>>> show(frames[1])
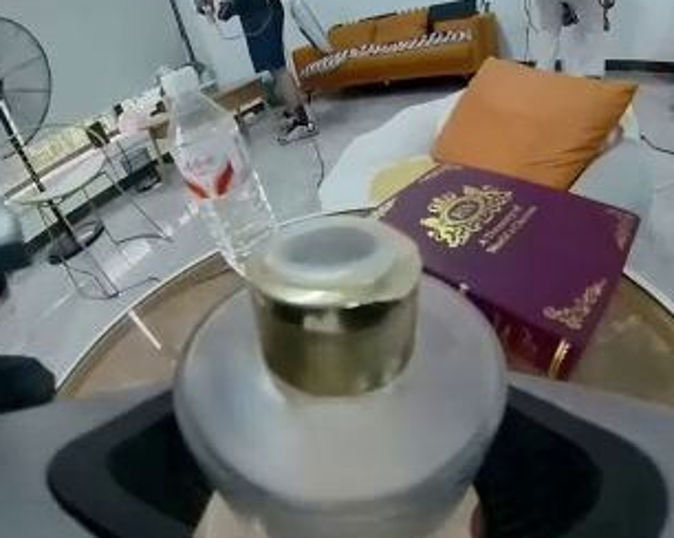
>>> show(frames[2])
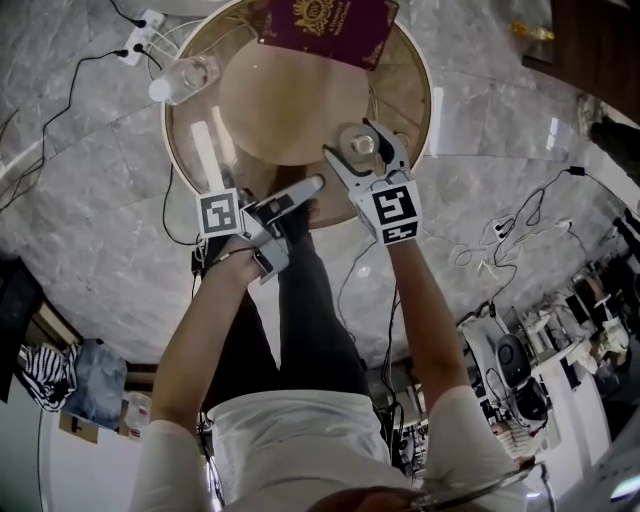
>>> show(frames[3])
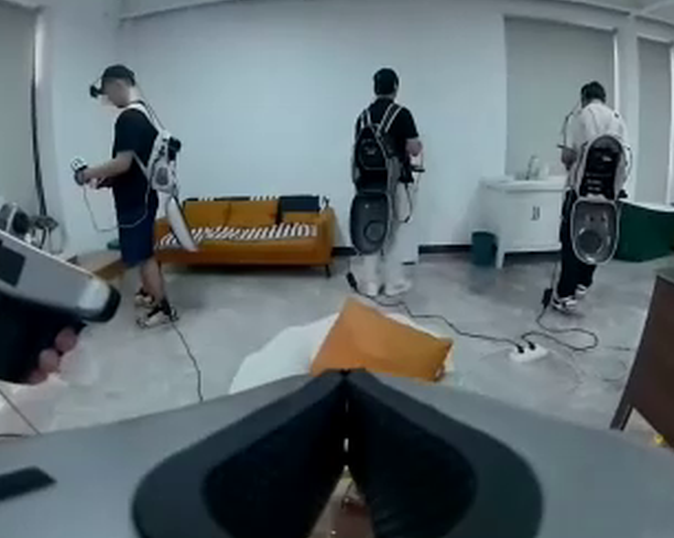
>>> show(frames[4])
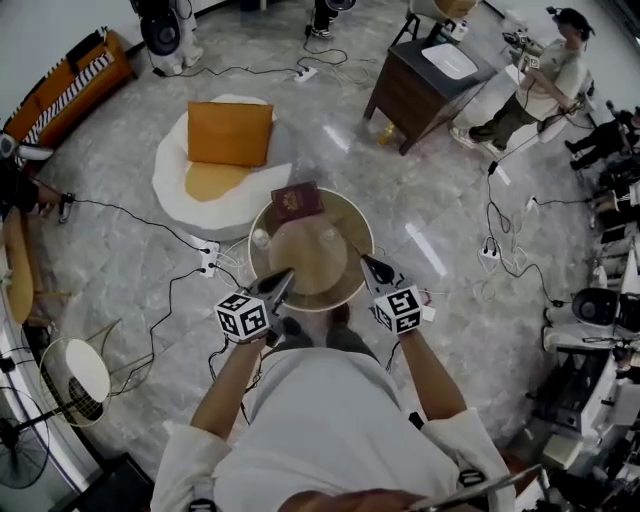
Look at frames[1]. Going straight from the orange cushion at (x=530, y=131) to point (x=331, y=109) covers two hundred thirty-nine centimetres.
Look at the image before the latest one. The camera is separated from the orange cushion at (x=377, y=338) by one hundred thirty-six centimetres.
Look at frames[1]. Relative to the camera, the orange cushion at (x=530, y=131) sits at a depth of sixty-seven centimetres.
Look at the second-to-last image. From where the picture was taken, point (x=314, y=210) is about three hundred forty centimetres away.
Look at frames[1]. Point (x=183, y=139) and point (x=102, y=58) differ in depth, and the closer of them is point (x=183, y=139).
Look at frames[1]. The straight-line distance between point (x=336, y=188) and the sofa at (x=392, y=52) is one hundred ninety-nine centimetres.
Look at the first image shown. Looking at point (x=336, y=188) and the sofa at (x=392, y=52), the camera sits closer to point (x=336, y=188).
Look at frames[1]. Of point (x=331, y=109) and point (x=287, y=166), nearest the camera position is point (x=287, y=166).
